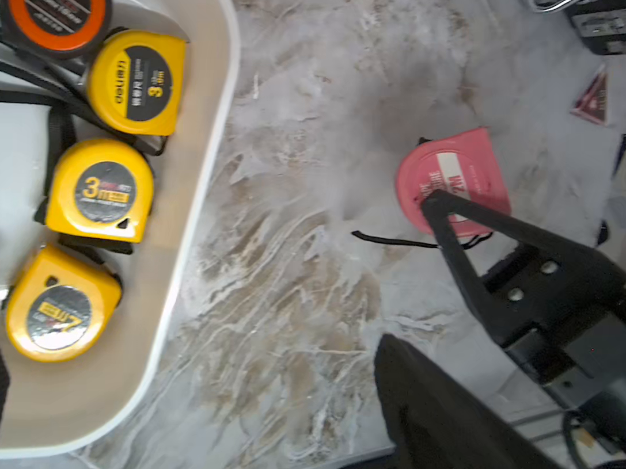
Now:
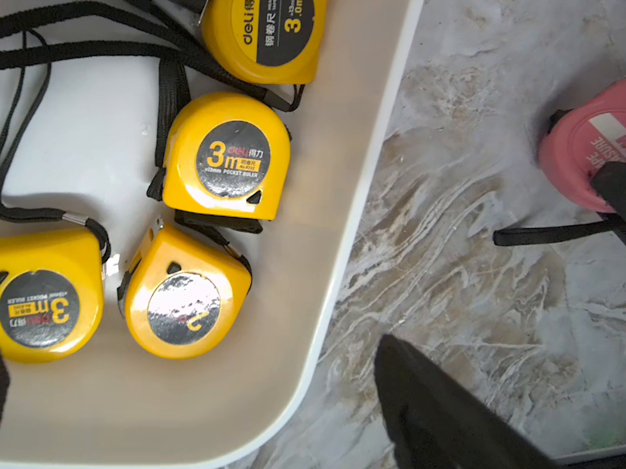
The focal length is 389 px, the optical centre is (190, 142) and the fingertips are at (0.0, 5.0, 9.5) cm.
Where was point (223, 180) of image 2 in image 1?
[97, 208]
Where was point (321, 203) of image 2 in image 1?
[171, 229]
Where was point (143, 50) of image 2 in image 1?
[37, 100]
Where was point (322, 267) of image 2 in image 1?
[166, 281]
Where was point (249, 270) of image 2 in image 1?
[121, 284]
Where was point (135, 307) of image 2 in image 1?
[15, 316]
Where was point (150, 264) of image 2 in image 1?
[30, 278]
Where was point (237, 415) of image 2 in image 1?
[98, 408]
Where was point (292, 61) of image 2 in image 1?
[154, 118]
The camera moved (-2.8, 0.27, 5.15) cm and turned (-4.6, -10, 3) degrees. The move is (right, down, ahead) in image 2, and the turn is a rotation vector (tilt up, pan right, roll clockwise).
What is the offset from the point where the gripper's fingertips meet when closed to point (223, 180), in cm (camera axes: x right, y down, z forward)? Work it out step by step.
Same point in image 1: (97, 208)
Lens distortion: small
Without the rotation = (97, 208) rotated by (4.6, 10, -3) degrees = (170, 178)
Disparity in x = 170 - 223 = -53 px
Pixels from centre = 170 - 190 = -20 px
Depth = (focal length * move right - pixels from centre * move ahead) / disparity = (389 * (-2.8) - (-20) * 5.15) / (-53) = (-1089.2 - (-103)) / (-53) = -986.2 / (-53) = 18.6 cm
Right of the camera = (x - centre x) * depth / focal length = (223 - 190) * 18.6 / 389 = 1.6 cm
Down from the camera = (y - centre y) * depth / focal length = (180 - 142) * 18.6 / 389 = 1.8 cm
Offset = (right, down, depth) - fingertips = (1.6, 1.8, 18.6) - (0.0, 5.0, 9.5) = (1.6, -3.2, 9.1) cm
If I closed now, would that point be between the fingertips? no
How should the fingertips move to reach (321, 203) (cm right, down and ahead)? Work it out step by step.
Same point in image 1: (171, 229)
Lens distortion: small
Without the rotation = (171, 229) rotated by (4.6, 10, -3) degrees = (243, 196)
Disparity in x = 243 - 321 = -78 px
Pixels from centre = 243 - 190 = 53 px
Depth = (focal length * move right - pixels from centre * move ahead) / disparity = (389 * (-2.8) - 53 * 5.15) / (-78) = (-1089.2 - 272.95) / (-78) = -1362.15 / (-78) = 17.5 cm
Right of the camera: about 5.8 cm
Down from the camera: about 2.5 cm
Offset = (right, down, depth) - fingertips = (5.8, 2.5, 17.5) - (0.0, 5.0, 9.5) = (5.8, -2.5, 8.0) cm
If I closed now, would that point be between the fingertips? no
